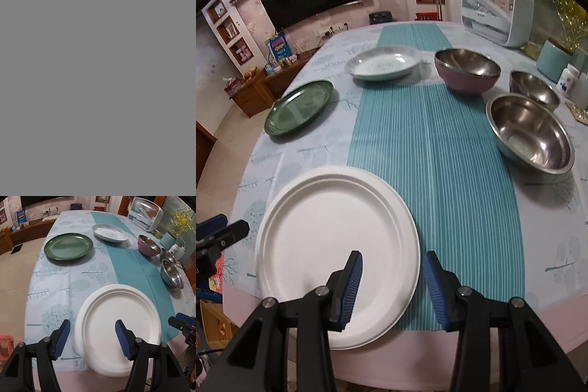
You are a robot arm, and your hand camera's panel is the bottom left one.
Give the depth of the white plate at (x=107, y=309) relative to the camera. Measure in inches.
8.6 in

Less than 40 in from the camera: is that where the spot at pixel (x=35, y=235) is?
No

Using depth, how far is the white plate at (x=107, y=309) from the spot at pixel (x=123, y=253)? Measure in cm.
23.8 cm

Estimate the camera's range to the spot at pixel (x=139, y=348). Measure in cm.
6.3 cm

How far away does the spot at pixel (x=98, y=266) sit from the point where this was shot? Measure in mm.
276 mm

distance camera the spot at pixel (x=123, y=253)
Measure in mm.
331 mm

